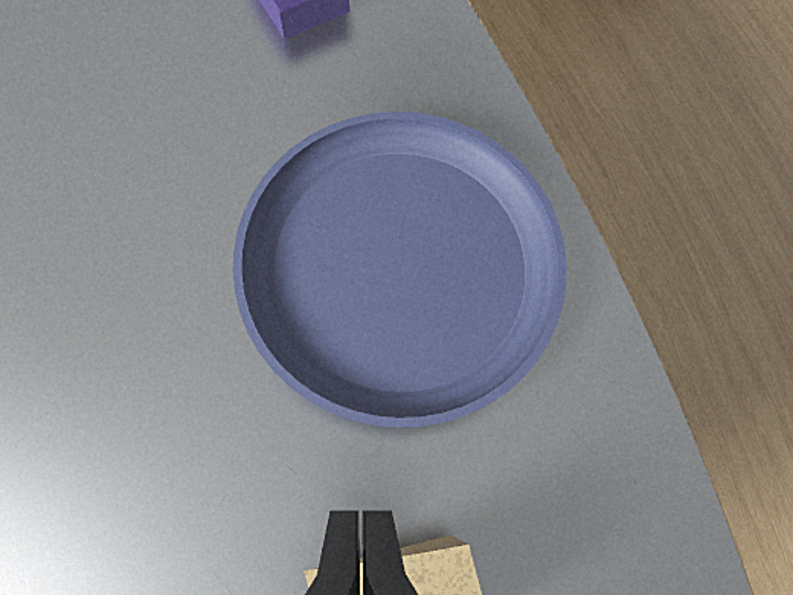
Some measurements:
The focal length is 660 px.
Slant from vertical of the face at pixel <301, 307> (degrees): 90 degrees
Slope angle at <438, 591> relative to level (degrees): 40 degrees
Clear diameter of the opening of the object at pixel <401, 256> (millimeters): 145 mm
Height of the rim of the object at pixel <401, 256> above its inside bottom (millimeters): 13 mm
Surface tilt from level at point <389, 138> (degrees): 35 degrees
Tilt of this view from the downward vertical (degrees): 17 degrees
